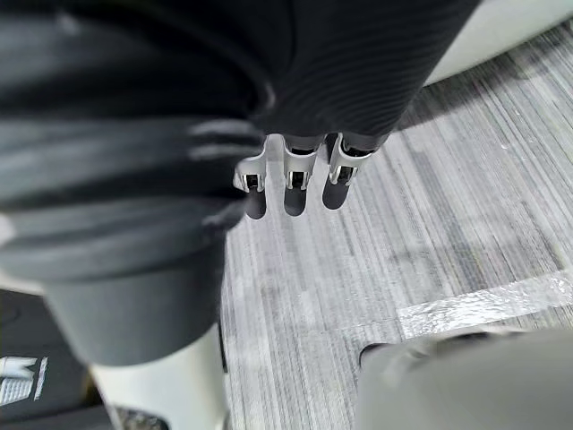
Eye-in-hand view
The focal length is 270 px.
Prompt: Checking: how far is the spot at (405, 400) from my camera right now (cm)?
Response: Depth: 18.7 cm.

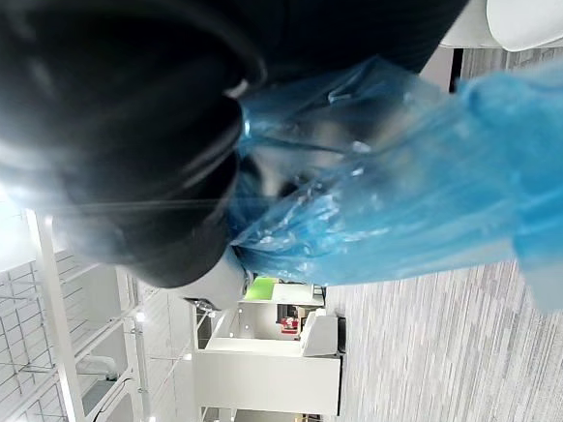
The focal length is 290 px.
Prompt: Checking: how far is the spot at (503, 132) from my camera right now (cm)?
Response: Depth: 8.9 cm.

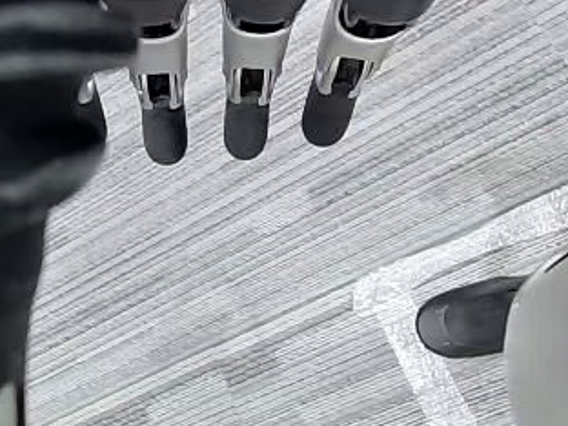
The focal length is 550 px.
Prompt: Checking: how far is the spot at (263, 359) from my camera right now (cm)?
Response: Depth: 62.1 cm.

